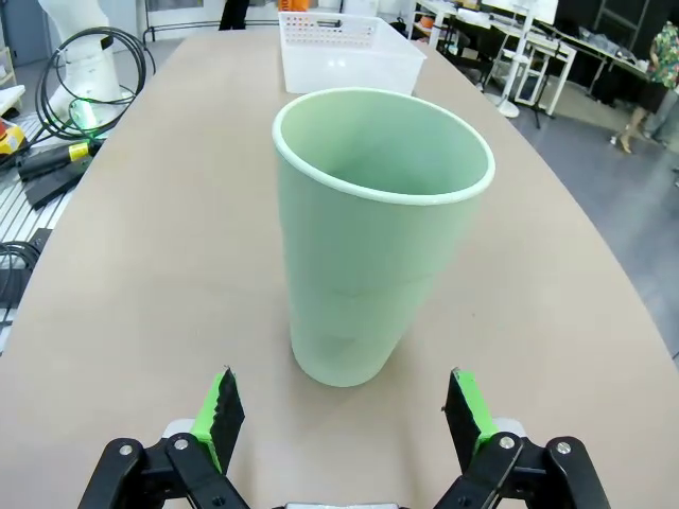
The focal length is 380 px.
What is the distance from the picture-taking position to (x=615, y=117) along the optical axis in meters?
3.53

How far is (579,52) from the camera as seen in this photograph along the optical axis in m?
3.46

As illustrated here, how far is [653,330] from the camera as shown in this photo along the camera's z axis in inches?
11.65

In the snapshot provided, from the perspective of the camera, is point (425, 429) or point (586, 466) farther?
point (425, 429)

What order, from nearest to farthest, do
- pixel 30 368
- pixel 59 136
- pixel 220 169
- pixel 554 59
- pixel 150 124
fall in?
pixel 30 368 < pixel 220 169 < pixel 150 124 < pixel 59 136 < pixel 554 59

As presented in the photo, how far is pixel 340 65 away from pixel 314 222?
1.439 feet

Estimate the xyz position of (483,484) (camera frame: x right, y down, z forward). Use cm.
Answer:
(3.3, 5.1, 7.6)

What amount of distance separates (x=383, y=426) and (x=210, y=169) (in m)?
0.30

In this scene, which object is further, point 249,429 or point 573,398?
point 573,398

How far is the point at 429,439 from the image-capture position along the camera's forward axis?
0.22m

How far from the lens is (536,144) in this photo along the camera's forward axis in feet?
8.06

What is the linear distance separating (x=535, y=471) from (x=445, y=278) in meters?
0.23

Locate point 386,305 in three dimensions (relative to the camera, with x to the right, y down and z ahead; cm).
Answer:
(2.0, 1.7, 16.3)

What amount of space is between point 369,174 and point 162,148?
311 millimetres

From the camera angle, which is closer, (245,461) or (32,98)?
(245,461)

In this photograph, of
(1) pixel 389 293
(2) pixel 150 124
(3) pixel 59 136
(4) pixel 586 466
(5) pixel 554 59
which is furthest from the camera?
(5) pixel 554 59

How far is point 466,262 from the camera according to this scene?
12.82 inches

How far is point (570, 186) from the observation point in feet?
7.03

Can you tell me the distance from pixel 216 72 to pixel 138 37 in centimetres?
371.1

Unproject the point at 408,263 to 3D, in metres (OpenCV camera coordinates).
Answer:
(0.025, -0.001, 0.140)

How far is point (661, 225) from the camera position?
2073 millimetres

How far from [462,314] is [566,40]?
15.153ft

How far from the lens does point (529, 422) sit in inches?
9.05
